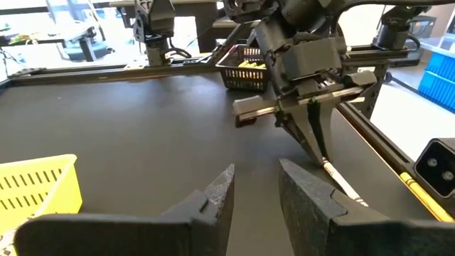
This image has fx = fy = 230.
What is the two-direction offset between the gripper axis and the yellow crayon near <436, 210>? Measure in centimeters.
You'd move 18.4cm right and 8.8cm down.

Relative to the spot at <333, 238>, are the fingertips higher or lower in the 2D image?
The fingertips are higher in the 2D image.

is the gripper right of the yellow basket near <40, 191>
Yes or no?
Yes

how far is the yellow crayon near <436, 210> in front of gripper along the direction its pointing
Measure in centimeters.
That'd be 7.9cm.

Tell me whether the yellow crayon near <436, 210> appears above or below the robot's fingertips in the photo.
In the photo, the yellow crayon near <436, 210> is below the robot's fingertips.

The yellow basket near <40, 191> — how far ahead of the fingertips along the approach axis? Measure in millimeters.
About 101mm along the axis.

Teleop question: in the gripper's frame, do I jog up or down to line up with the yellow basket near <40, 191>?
You'd move down.

